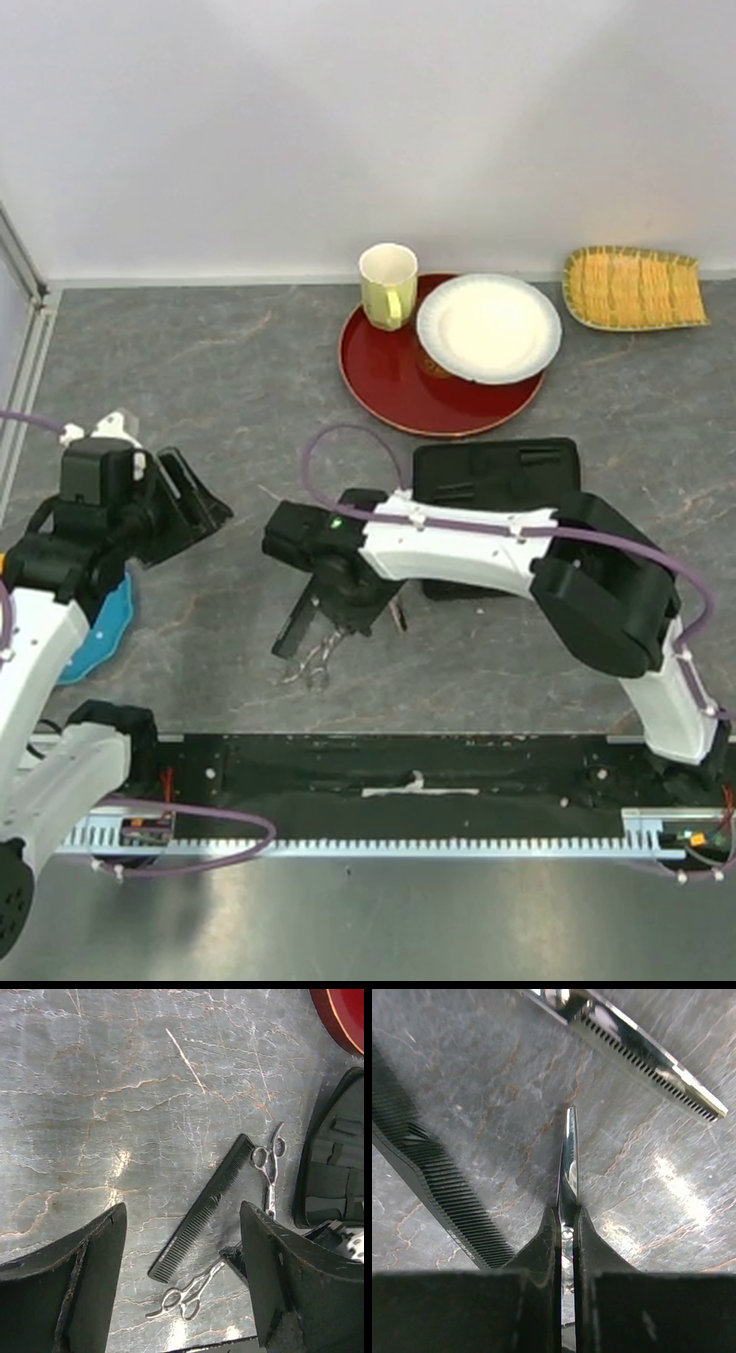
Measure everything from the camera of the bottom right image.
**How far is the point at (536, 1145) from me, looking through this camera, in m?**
~0.126 m.

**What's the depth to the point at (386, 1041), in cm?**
~10.3 cm.

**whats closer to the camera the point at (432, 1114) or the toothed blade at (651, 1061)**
The toothed blade at (651, 1061).

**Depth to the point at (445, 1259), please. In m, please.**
~0.195 m.

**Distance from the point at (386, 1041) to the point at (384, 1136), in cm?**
~4.1 cm.

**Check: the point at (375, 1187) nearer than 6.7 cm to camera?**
No.

